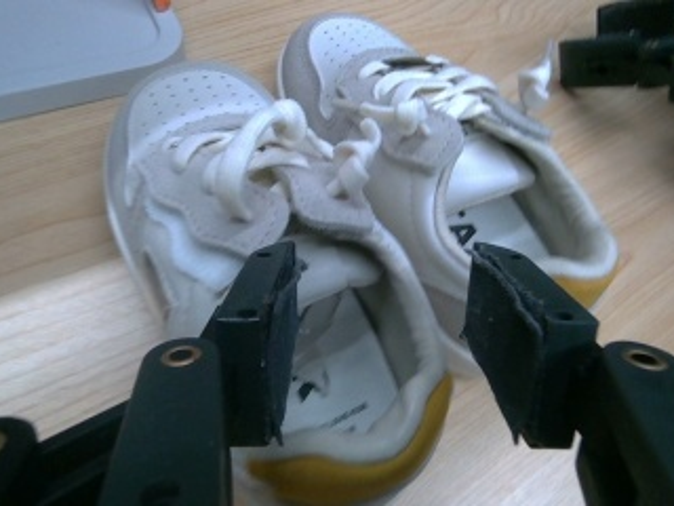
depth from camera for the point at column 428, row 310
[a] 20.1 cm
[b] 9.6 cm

b

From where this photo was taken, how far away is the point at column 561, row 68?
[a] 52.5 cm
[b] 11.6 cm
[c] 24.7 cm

c

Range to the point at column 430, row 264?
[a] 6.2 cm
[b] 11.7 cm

b

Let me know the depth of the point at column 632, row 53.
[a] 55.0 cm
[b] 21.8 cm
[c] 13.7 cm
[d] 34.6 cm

b

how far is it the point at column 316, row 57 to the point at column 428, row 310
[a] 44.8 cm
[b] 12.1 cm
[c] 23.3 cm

b

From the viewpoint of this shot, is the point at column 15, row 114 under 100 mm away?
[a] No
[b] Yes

a

